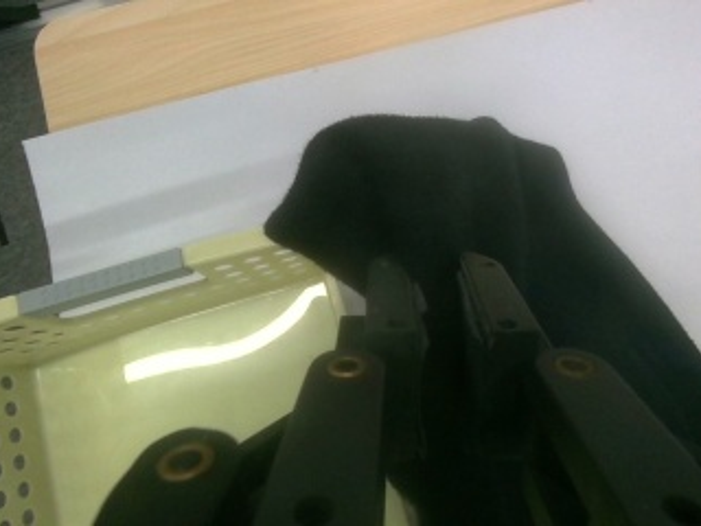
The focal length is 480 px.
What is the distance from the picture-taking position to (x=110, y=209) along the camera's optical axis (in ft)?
1.055

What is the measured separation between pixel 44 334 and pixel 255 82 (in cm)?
19.9

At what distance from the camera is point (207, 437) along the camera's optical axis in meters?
0.063

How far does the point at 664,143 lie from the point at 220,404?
338 millimetres

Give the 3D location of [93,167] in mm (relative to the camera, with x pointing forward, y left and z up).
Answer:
(326, 169, 63)

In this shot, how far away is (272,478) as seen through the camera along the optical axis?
0.052 m

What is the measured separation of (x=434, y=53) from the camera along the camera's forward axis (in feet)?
1.065

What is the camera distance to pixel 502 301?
86mm

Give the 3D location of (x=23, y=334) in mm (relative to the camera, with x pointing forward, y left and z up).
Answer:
(252, 166, -36)

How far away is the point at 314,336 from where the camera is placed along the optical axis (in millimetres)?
301

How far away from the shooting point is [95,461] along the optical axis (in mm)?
298

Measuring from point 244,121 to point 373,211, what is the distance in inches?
8.18

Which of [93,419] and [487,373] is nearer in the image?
[487,373]

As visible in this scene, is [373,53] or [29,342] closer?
[29,342]

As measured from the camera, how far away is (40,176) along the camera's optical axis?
0.327 m

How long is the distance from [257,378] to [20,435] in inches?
5.29

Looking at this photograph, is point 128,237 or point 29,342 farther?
point 128,237

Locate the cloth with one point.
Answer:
(467, 198)
